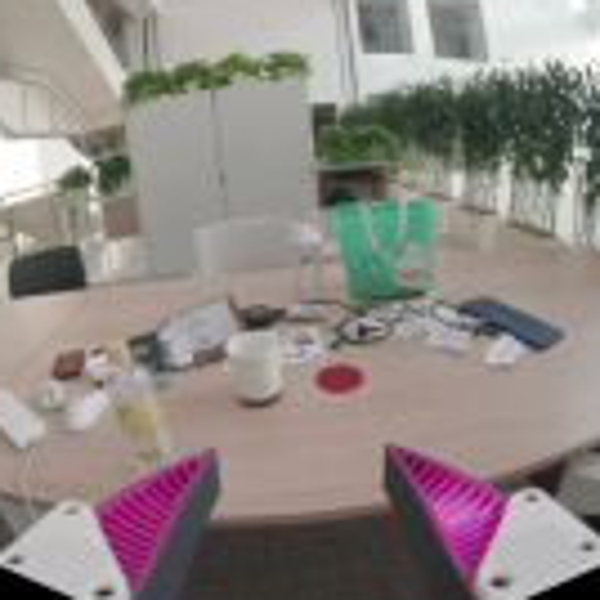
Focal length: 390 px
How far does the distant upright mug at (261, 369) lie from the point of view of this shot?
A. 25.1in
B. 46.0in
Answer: A.
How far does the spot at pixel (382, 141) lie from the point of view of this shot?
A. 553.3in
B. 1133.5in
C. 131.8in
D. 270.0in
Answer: C.
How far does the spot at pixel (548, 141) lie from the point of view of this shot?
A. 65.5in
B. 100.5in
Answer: B.
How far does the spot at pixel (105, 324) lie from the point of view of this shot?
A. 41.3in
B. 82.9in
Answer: A.
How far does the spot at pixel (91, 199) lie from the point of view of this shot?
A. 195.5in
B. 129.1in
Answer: B.
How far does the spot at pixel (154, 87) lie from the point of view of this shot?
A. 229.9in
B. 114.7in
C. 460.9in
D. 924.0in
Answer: B.
